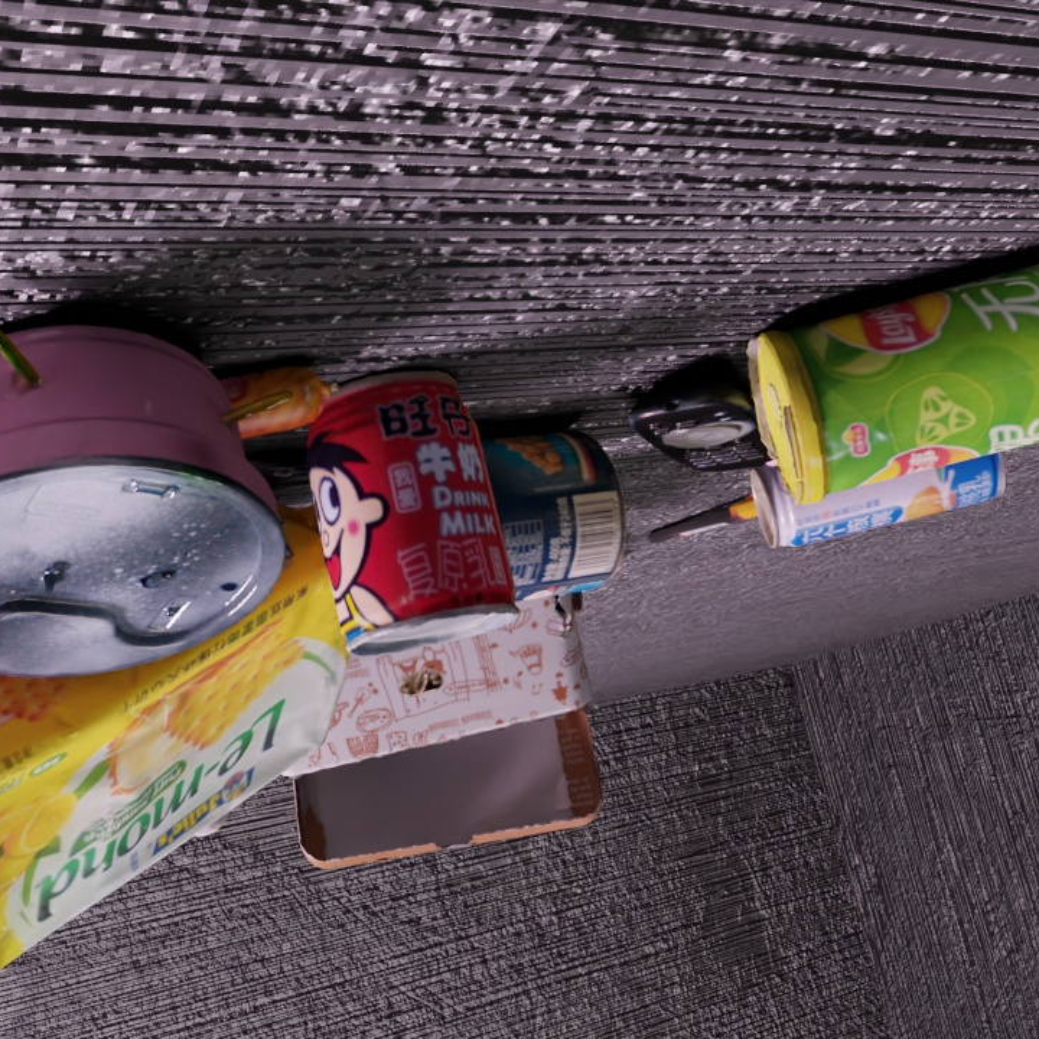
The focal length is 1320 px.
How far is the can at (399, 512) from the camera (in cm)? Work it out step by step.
Edge pixels: (374, 376), (437, 644)
Real size ≈ 10.3 cm
Apparent size = √((437 - 374)² + (644 - 376)²) = 275 px
Depth = focal length · real size / apparent size = 1320 · 10.3 / 275 = 49.4 cm
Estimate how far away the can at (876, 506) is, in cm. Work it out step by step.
Edge pixels: (754, 505), (1002, 492)
Real size ≈ 14.5 cm
Apparent size = √((1002 - 754)² + (505 - 492)²) = 248 px
Depth = focal length · real size / apparent size = 1320 · 14.5 / 248 = 77.2 cm
